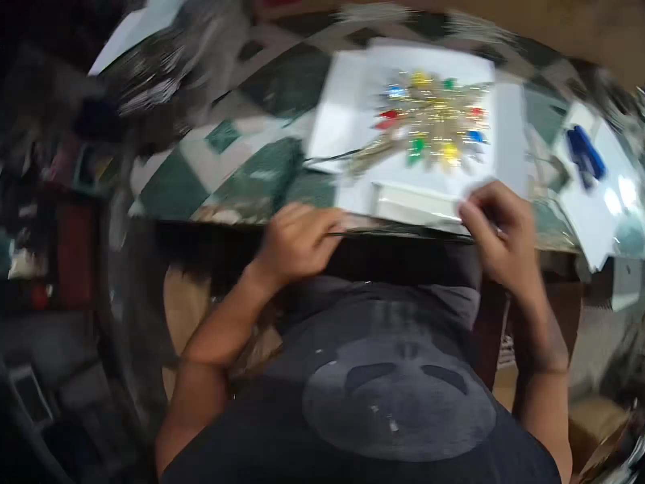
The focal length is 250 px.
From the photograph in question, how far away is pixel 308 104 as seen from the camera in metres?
0.369

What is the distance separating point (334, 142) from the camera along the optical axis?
350mm

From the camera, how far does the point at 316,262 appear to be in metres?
0.324

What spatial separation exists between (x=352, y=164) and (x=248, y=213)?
182 millimetres

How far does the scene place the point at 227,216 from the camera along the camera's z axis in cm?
40.1

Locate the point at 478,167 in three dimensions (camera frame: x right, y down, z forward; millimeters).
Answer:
(228, -110, 302)

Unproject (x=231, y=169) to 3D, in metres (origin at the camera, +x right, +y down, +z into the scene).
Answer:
(-0.162, -0.124, 0.402)

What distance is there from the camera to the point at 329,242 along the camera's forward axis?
325 mm

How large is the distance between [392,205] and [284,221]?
0.142 meters

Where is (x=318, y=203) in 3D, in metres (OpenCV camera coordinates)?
(-0.007, -0.057, 0.362)

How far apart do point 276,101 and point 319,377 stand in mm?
430

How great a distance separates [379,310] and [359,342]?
8.7 centimetres

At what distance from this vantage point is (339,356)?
0.916 ft

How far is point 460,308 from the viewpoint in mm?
442

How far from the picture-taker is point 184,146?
1.417ft

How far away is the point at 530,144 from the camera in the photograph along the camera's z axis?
28.4 centimetres
